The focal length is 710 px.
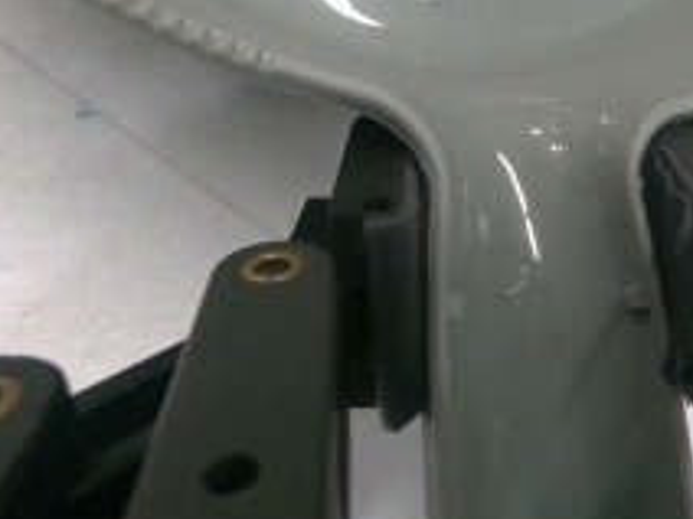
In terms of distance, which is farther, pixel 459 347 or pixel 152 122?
pixel 152 122

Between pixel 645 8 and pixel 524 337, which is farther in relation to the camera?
pixel 645 8

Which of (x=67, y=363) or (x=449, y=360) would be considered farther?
(x=67, y=363)

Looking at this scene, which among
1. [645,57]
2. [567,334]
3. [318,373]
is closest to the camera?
[318,373]

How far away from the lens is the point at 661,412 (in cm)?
8.0

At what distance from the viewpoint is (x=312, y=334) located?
0.069m

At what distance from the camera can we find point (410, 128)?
3.51 inches

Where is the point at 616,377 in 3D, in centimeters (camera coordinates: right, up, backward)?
(3.3, -1.4, -8.2)

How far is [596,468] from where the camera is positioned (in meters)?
0.079

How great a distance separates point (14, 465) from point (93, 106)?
0.076 m

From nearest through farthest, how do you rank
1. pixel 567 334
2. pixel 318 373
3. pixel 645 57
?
pixel 318 373
pixel 567 334
pixel 645 57

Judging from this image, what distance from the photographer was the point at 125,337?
11.6cm

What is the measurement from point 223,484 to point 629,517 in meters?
0.046

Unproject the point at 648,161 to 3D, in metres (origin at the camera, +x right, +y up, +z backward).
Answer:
(0.041, 0.013, -0.090)

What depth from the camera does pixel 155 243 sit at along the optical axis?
11.9 centimetres

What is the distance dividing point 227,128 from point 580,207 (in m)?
0.062

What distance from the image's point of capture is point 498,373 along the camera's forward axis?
0.084 meters

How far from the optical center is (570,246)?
0.292ft

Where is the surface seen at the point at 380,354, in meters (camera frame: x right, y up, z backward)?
(0.004, -0.011, -0.083)

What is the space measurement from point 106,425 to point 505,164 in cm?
5.6

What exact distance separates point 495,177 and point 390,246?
23 mm

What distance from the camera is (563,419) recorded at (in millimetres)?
81

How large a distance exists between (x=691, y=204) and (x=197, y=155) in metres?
0.078
